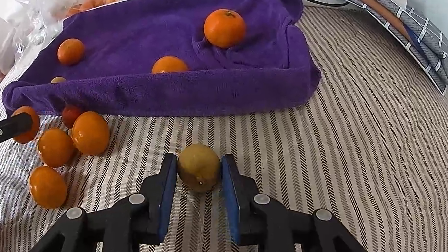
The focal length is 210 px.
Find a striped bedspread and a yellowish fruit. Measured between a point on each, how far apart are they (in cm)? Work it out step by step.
Striped bedspread: at (372, 151), depth ≈ 11.4 cm
Yellowish fruit: at (199, 164), depth ≈ 10.8 cm
Difference across the image ≈ 13.2 cm
Depth difference = 11.4 - 10.8 = 0.6 cm
Straight-line distance = sqrt(difference across the image^2 + depth difference^2) = sqrt(13.2^2 + 0.6^2) = 13.2 cm
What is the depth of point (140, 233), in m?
0.062
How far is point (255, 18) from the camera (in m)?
0.237
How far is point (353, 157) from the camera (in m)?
0.116
